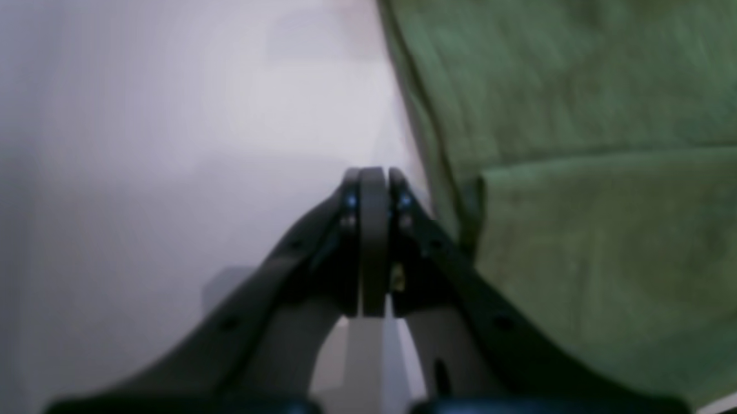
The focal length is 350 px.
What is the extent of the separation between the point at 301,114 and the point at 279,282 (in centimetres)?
6.8

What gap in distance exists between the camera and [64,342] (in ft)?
0.438

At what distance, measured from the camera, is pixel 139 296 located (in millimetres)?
131

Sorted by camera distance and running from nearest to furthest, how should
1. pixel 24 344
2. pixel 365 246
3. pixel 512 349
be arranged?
pixel 512 349 → pixel 365 246 → pixel 24 344

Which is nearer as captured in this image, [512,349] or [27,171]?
[512,349]

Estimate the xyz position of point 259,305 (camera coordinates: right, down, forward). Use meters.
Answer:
(-0.020, 0.019, 0.066)

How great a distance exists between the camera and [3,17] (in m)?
0.117

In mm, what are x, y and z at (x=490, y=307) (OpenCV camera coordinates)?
(23, 19, 67)

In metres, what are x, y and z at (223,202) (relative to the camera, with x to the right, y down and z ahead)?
(-0.051, -0.001, 0.125)

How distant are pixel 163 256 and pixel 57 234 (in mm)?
40

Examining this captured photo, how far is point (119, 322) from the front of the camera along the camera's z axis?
0.433ft

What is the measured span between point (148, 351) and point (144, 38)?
11.3 cm

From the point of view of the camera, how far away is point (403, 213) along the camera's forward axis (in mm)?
96

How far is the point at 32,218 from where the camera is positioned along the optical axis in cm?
12.7

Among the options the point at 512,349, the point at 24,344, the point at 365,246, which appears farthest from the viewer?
the point at 24,344

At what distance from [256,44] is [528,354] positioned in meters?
0.118

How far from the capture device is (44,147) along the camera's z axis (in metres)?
0.124

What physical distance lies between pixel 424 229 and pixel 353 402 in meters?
0.080

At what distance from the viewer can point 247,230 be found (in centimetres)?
12.6

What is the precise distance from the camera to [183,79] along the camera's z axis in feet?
0.394

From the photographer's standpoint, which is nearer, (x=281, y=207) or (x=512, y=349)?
(x=512, y=349)

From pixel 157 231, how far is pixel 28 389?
8.7 cm
